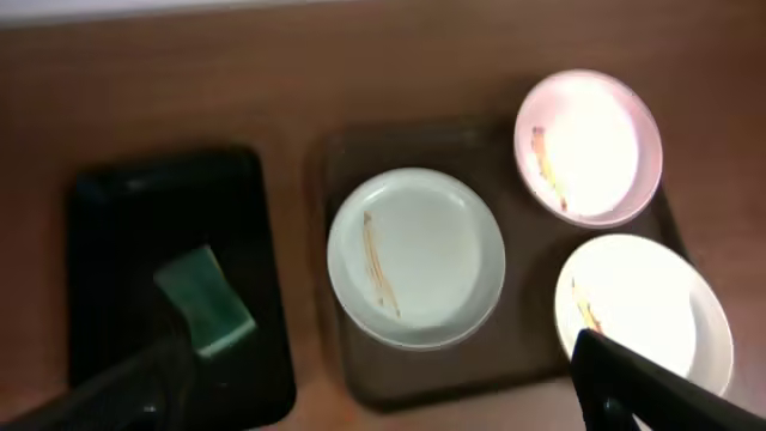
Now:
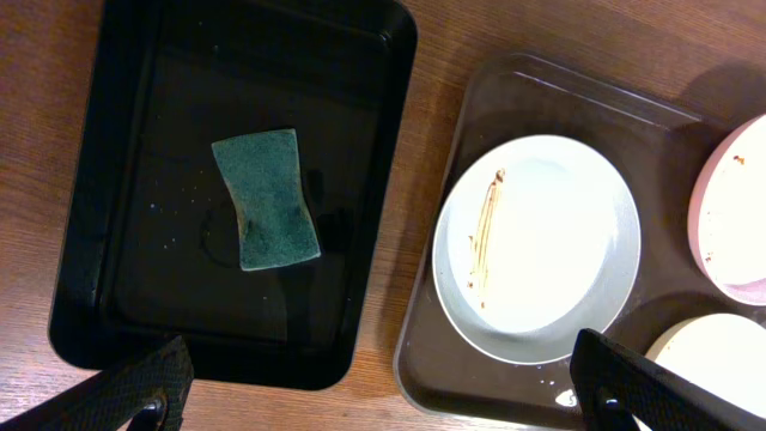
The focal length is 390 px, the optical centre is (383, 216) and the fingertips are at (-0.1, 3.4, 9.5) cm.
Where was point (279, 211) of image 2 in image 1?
[211, 303]
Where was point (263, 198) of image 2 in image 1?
[198, 297]
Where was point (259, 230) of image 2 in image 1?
[201, 321]
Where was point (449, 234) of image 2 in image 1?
[349, 272]
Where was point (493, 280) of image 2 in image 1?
[398, 290]
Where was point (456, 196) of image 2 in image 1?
[337, 243]
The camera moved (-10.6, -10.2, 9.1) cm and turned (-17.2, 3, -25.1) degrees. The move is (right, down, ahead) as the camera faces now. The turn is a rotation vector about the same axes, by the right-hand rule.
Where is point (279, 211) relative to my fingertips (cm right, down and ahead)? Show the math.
Match in image 1: (211, 303)
Lens distortion: small
With the camera's turn undone = (211, 303) rotated by (17.2, -3, 25.1) degrees = (189, 101)
Parallax in y = 101 - 211 = -110 px
Pixels from centre = 101 - 216 = -115 px
Depth = (focal length * move down - pixels from centre * move ahead) / parallax = (390 * (-10.2) - (-115) * 9.1) / (-110) = (-3978 - (-1046.5)) / (-110) = -2931.5 / (-110) = 26.6 cm
Right of the camera = (x - centre x) * depth / focal length = (279 - 383) * 26.6 / 390 = -7.1 cm
Down from the camera = (y - centre y) * depth / focal length = (211 - 216) * 26.6 / 390 = -0.3 cm
From the fingertips = (right, down, depth) - fingertips = (-7.1, -0.3, 26.6) - (-0.1, 3.4, 9.5) = (-7.0, -3.7, 17.1) cm
Between the fingers? no
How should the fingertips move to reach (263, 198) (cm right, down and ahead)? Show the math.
Match in image 1: (198, 297)
Lens distortion: small
With the camera's turn undone = (198, 297) rotated by (17.2, -3, 25.1) degrees = (178, 89)
Parallax in y = 89 - 198 = -109 px
Pixels from centre = 89 - 216 = -127 px
Depth = (focal length * move down - pixels from centre * move ahead) / parallax = (390 * (-10.2) - (-127) * 9.1) / (-109) = (-3978 - (-1155.7)) / (-109) = -2822.3 / (-109) = 25.9 cm
Right of the camera = (x - centre x) * depth / focal length = (263 - 383) * 25.9 / 390 = -8.0 cm
Down from the camera = (y - centre y) * depth / focal length = (198 - 216) * 25.9 / 390 = -1.2 cm
From the fingertips = (right, down, depth) - fingertips = (-8.0, -1.2, 25.9) - (-0.1, 3.4, 9.5) = (-7.9, -4.6, 16.4) cm
Between the fingers? no
